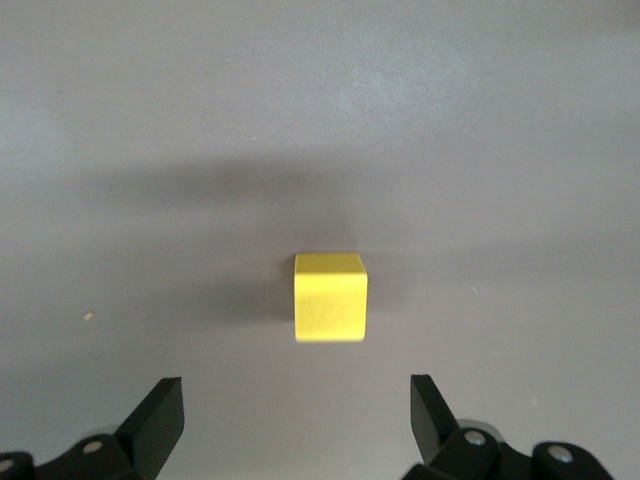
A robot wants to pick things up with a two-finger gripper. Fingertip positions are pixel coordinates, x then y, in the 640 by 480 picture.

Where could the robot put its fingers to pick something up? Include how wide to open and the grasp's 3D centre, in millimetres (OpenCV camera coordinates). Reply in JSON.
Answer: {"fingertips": [[282, 291], [376, 290]], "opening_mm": 68, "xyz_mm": [5, 36, 282]}

